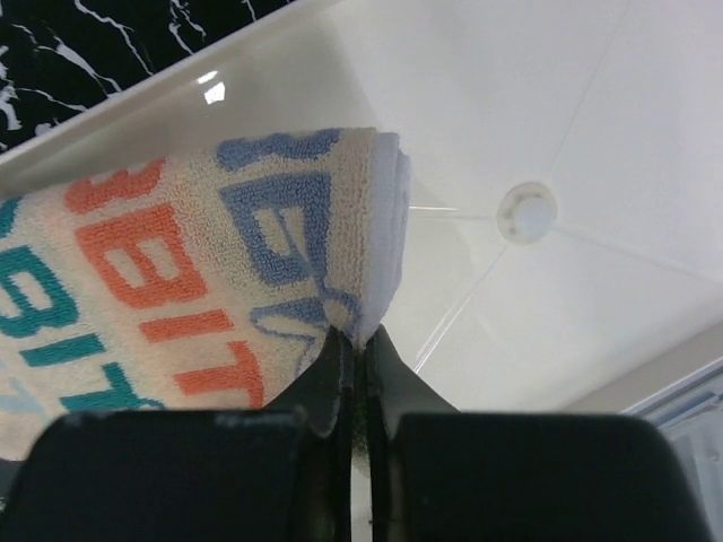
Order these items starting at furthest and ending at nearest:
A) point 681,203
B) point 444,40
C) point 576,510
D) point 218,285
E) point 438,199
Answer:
point 681,203 → point 438,199 → point 444,40 → point 218,285 → point 576,510

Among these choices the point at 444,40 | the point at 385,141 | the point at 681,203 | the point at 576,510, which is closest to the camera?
the point at 576,510

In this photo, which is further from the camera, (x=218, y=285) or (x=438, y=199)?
(x=438, y=199)

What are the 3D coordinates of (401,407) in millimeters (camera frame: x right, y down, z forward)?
(6, 23, 79)

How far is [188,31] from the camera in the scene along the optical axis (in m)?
0.207

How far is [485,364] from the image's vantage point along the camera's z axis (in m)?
0.284

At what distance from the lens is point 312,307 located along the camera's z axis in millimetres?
143

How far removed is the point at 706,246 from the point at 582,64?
0.148 m

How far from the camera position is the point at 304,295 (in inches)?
5.56

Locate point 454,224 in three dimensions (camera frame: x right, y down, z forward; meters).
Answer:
(0.050, -0.029, 0.248)

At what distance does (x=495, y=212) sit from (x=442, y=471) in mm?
234

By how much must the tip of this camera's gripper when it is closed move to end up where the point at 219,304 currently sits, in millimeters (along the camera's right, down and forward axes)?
(-49, -9, 5)

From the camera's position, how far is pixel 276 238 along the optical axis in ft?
0.443

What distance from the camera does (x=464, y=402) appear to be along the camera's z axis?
11.44 inches

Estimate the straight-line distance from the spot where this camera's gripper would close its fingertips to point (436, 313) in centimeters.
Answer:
12.4

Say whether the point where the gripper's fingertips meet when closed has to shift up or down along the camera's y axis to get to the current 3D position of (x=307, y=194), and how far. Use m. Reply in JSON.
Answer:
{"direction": "up", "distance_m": 0.042}

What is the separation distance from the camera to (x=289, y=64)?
8.17 inches

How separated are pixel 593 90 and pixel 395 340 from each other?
175 millimetres

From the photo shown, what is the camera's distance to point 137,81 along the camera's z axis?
0.210 metres

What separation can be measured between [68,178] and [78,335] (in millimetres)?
84

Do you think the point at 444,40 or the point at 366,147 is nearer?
the point at 366,147

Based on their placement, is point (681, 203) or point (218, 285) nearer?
point (218, 285)

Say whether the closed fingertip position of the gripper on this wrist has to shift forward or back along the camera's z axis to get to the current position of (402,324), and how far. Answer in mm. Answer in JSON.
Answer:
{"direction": "forward", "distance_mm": 114}

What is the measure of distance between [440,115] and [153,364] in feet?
0.582

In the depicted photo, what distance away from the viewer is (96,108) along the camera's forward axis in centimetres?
19.8

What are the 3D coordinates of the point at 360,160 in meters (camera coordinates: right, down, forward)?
(-0.001, -0.030, 0.115)

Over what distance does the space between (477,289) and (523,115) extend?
0.100 m
